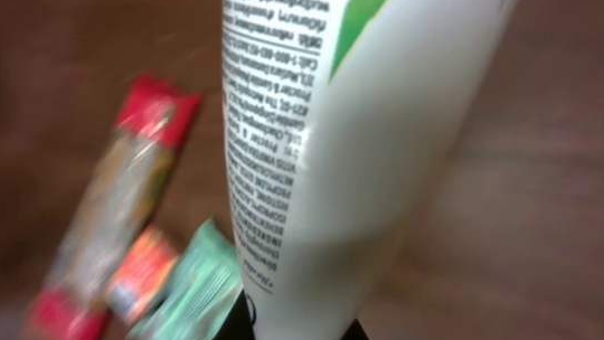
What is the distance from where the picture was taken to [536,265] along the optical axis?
0.894 ft

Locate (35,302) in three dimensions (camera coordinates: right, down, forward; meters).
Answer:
(-0.319, 0.158, 0.430)

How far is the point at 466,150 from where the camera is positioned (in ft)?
0.99

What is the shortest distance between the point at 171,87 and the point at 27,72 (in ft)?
0.87

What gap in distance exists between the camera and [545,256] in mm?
271

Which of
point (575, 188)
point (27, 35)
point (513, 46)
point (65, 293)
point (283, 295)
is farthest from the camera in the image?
point (27, 35)

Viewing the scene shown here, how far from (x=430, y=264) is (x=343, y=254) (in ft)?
0.85

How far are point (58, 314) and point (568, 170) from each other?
48.7 cm

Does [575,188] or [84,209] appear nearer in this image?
[575,188]

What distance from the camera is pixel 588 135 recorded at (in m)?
0.28

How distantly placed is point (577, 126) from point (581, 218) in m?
0.07

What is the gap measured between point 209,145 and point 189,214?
0.245ft

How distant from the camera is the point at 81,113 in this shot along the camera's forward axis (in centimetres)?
46.0

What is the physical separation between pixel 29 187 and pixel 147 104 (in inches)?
9.17

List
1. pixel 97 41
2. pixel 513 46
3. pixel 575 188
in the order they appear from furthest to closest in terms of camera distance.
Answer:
pixel 97 41 > pixel 513 46 > pixel 575 188

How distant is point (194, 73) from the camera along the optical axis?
411mm

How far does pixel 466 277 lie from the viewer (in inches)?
11.25

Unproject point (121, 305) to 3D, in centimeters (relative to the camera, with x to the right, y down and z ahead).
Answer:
(-17.6, 13.2, 35.2)

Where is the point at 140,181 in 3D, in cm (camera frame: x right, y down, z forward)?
(-16.7, 1.2, 37.2)

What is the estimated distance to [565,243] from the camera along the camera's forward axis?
26.9 centimetres

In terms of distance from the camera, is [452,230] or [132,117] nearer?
[452,230]

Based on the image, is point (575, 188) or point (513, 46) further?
point (513, 46)

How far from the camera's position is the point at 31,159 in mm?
476
